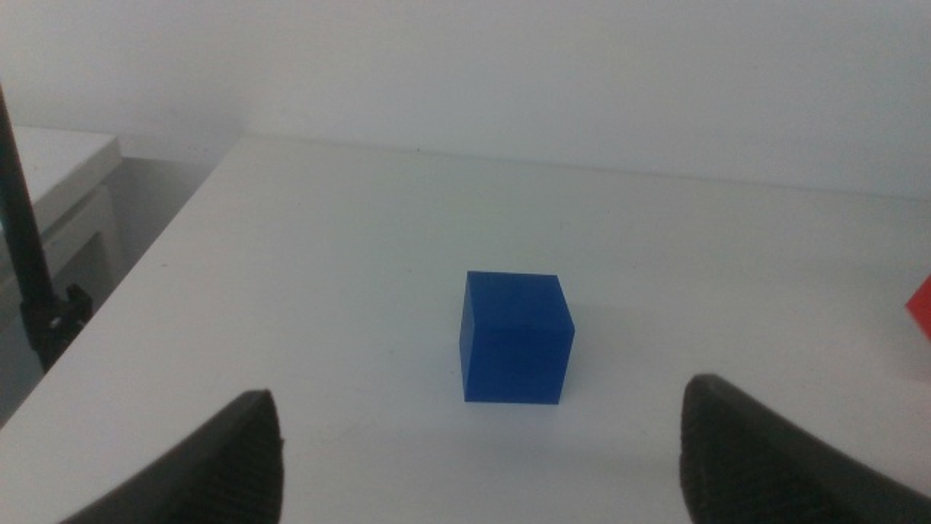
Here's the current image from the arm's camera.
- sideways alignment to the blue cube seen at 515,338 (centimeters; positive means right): 2.0
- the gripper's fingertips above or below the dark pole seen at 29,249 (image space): below
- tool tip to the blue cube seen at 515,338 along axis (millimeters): 182
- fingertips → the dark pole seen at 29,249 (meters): 0.434
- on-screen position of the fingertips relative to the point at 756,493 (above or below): above
